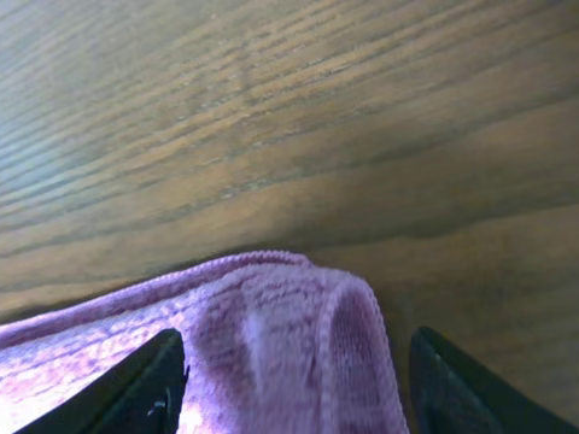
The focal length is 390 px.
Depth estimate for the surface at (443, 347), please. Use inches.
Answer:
3.2 inches
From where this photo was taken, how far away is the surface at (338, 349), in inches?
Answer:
3.8 inches
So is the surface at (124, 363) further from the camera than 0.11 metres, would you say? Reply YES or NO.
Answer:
NO
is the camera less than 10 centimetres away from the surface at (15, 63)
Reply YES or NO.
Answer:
NO
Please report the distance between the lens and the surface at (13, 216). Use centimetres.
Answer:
18.7 centimetres
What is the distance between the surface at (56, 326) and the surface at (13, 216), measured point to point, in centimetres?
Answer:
6.4 centimetres
